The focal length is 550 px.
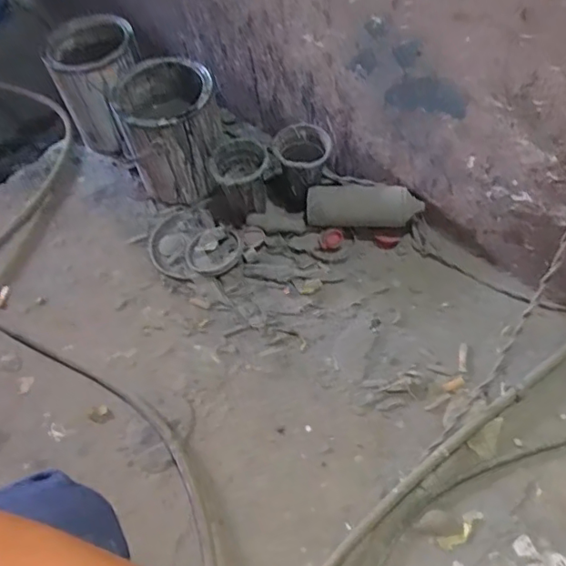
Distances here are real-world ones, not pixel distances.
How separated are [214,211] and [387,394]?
45.2 cm

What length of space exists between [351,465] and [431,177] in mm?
458

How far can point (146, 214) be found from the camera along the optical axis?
3.355 ft

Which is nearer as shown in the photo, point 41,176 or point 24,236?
point 24,236

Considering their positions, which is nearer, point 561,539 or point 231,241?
point 561,539

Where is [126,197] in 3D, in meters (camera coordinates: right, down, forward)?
(-0.292, -0.161, 1.035)

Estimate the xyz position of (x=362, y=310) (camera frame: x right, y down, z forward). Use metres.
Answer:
(0.129, 0.045, 0.896)

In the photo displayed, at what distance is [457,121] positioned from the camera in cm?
75.3

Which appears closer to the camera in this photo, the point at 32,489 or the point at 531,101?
the point at 32,489

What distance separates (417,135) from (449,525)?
1.821ft

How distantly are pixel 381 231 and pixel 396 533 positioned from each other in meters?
0.48

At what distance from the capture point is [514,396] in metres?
0.80

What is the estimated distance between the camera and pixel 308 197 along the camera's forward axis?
3.136 feet

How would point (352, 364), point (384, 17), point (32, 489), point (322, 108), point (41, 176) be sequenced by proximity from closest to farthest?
point (32, 489) → point (384, 17) → point (352, 364) → point (322, 108) → point (41, 176)

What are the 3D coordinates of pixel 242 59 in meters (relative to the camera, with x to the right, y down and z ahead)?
(-0.073, -0.404, 1.000)

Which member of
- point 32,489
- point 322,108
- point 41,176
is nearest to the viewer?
point 32,489

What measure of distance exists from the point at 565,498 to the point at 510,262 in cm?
35.0

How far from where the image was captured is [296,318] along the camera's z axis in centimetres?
90.3

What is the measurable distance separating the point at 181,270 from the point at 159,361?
0.17 meters

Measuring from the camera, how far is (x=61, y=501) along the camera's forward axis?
1.310 ft

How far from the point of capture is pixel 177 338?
890mm

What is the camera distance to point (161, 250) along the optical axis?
3.261 ft

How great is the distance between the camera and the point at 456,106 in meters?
0.73
